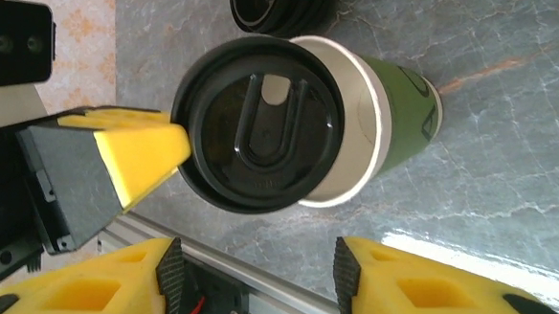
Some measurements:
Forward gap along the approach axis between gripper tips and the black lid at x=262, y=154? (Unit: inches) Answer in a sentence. The approach depth from the fingertips to the black lid at x=262, y=154 is about 3.3 inches.
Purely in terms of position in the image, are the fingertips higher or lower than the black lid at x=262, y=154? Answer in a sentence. In the image, the fingertips appear lower than the black lid at x=262, y=154.
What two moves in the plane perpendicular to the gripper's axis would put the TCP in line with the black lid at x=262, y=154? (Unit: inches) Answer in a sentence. Aligning the claw with the black lid at x=262, y=154 in the gripper frame takes 0.1 inches to the right and 0.9 inches down.
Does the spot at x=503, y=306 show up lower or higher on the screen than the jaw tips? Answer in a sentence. In the picture, the spot at x=503, y=306 appears lower than the jaw tips.
